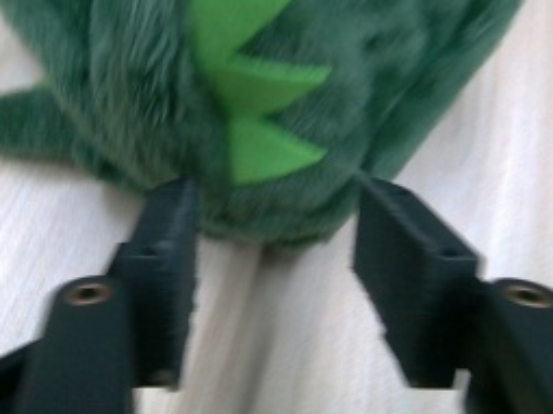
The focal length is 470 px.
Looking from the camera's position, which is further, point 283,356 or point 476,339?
point 283,356

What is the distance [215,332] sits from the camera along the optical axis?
0.473 ft

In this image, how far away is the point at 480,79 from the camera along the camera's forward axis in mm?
197

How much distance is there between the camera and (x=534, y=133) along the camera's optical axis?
0.190 meters

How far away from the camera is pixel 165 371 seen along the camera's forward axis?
0.244 ft

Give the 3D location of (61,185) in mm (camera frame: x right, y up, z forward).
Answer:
(-73, 7, 155)

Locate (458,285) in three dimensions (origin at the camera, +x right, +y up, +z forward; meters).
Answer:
(0.027, -0.012, 0.074)

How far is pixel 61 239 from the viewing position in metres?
0.148

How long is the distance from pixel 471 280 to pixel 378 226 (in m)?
0.022

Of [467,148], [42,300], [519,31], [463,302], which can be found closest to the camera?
[463,302]

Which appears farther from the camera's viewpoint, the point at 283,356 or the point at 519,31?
the point at 519,31

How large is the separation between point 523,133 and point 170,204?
0.158 m

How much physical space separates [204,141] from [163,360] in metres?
0.041

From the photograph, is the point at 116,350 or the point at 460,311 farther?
the point at 460,311

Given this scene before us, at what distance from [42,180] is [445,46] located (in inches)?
5.29

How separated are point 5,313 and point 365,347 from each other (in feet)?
0.361

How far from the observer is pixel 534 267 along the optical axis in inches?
6.59

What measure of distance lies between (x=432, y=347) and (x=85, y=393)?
5.4cm

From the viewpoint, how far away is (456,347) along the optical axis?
78 mm

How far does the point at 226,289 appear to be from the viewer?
5.89 inches

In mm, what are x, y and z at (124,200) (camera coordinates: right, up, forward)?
(-52, 2, 156)

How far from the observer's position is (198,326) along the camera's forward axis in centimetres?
14.4

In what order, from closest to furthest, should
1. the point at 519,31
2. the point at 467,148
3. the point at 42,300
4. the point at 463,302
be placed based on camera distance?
the point at 463,302
the point at 42,300
the point at 467,148
the point at 519,31
